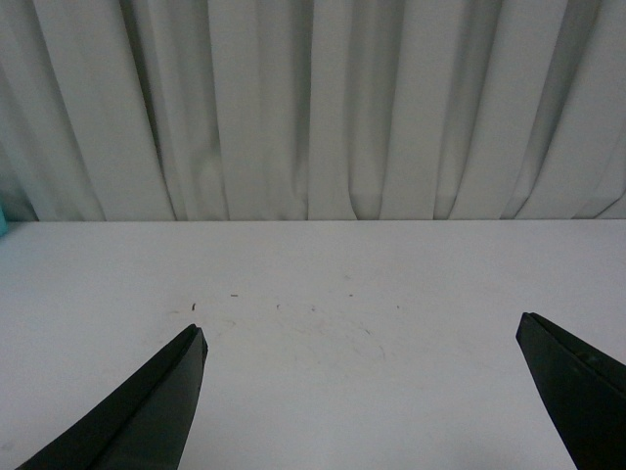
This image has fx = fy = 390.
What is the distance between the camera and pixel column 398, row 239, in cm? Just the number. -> 66.3
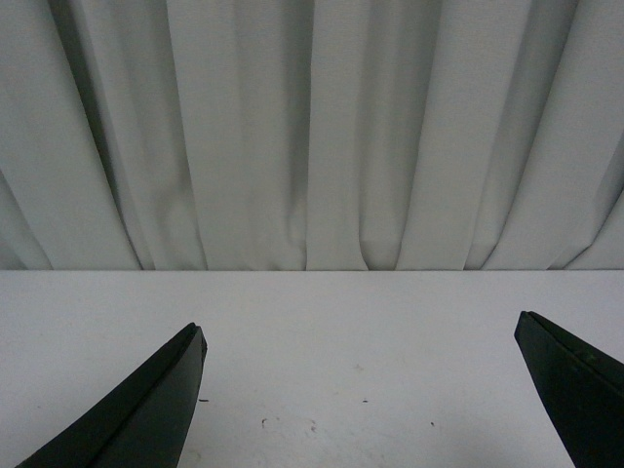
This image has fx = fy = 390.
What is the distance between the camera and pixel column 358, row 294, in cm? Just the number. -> 52.0
